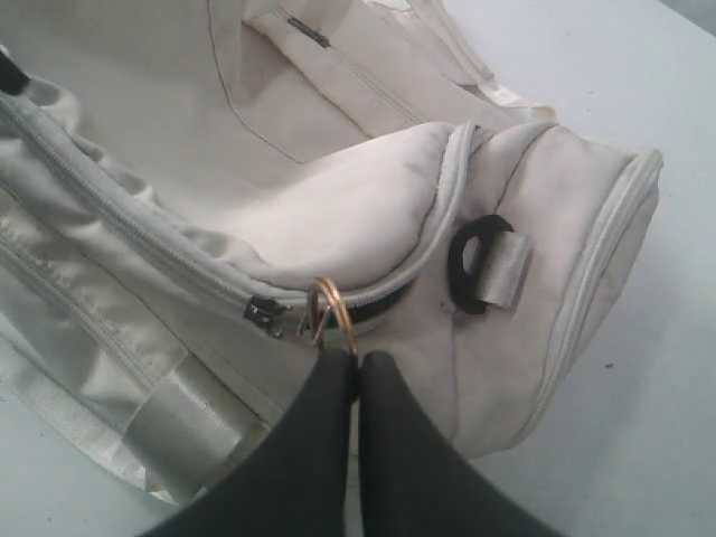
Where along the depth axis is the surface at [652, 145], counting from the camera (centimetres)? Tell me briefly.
The distance from the camera to the surface at [652, 145] is 53.7 centimetres.
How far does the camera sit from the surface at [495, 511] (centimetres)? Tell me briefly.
From the lens, the surface at [495, 511] is about 6.5 centimetres away.
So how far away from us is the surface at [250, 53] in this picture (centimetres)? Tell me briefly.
From the viewpoint of this photo, the surface at [250, 53] is 43.5 centimetres away.
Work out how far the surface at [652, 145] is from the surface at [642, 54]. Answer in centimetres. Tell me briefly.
The distance from the surface at [652, 145] to the surface at [642, 54] is 12.3 centimetres.
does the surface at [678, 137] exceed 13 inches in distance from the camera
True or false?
true
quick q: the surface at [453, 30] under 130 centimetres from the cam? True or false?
true
